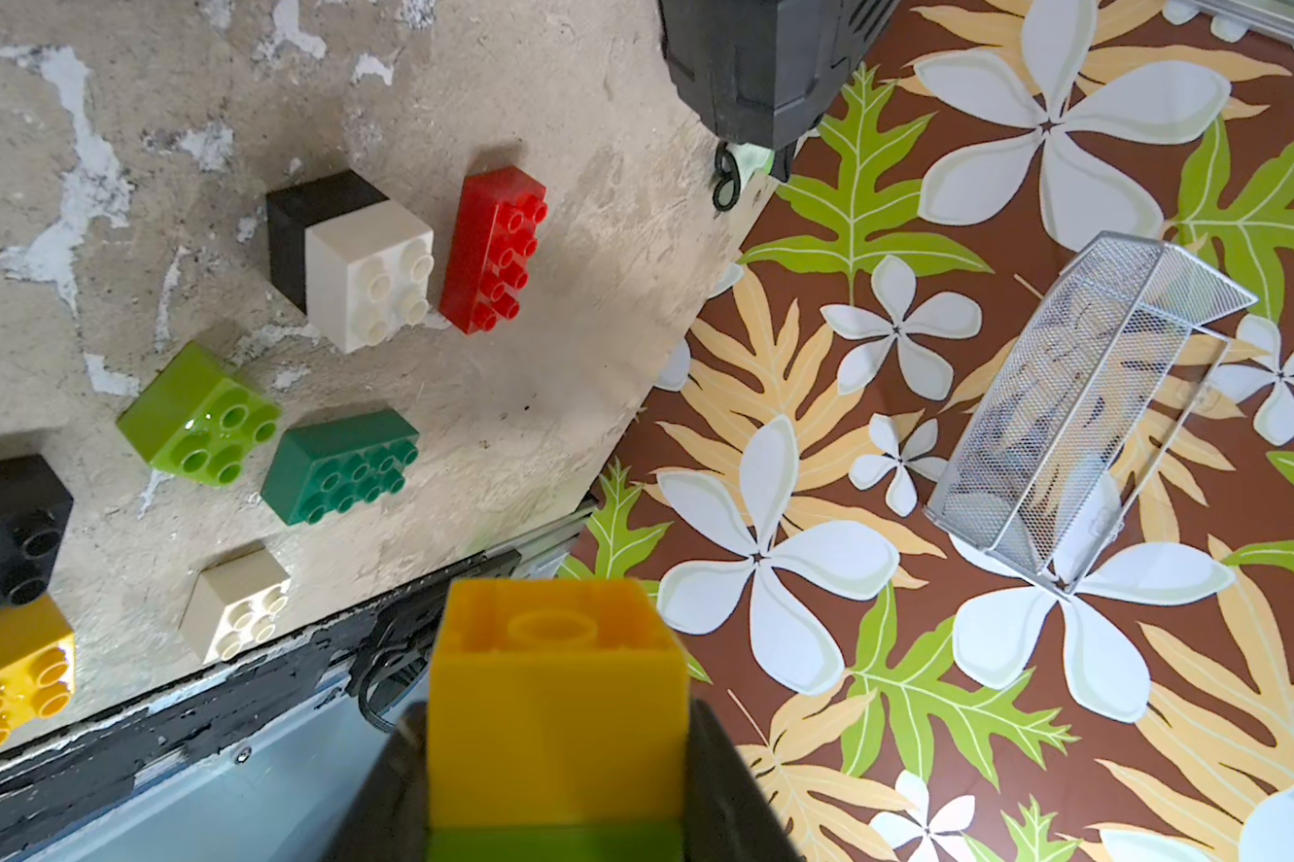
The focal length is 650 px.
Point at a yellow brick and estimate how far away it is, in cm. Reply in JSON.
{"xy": [561, 665], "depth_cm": 7.9}
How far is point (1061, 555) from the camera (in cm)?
62.3
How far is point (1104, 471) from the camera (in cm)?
61.5
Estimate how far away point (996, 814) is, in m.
0.629
